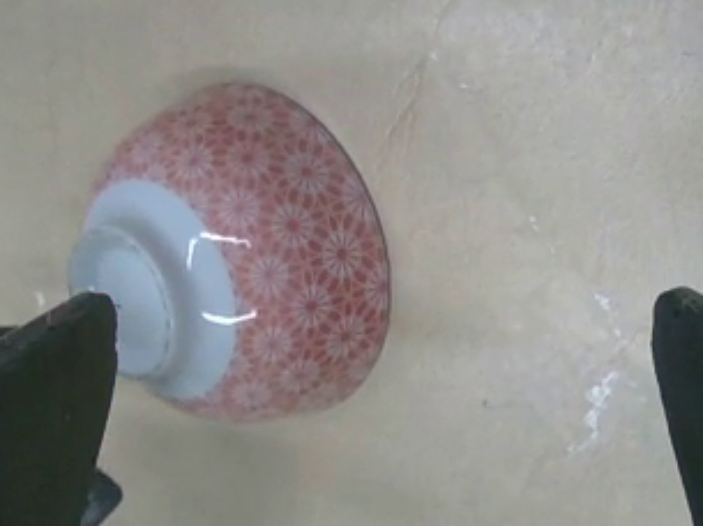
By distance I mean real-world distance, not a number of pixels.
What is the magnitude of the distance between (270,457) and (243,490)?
0.97 inches

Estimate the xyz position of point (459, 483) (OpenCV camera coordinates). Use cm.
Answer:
(3.4, 6.8, 28.6)

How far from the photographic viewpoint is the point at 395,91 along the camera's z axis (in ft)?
0.852

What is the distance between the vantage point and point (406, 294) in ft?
0.912

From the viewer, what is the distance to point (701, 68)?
0.672 ft

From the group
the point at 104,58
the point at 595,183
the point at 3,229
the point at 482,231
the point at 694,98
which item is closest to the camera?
the point at 694,98

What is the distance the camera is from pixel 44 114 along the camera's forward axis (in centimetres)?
36.6

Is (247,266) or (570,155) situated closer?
(570,155)

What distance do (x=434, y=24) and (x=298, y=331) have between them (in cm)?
9.5

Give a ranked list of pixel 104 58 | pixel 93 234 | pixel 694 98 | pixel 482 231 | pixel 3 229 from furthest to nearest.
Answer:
1. pixel 3 229
2. pixel 104 58
3. pixel 93 234
4. pixel 482 231
5. pixel 694 98

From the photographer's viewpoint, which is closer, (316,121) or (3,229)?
(316,121)

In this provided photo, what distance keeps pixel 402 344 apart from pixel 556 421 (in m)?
0.054

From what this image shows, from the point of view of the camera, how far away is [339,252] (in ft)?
0.879

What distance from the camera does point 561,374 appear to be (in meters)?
0.252

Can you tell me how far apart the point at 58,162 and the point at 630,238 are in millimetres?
239

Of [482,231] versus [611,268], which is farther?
[482,231]

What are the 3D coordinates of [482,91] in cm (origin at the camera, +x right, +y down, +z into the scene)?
(3.6, -4.7, 24.2)

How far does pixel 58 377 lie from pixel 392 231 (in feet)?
0.521

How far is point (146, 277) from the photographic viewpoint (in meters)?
0.264

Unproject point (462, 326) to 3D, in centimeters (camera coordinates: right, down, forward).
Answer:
(3.3, 1.8, 26.9)

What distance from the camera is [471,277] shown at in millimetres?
262

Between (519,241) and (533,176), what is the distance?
0.019m

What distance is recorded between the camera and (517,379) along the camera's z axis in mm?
262
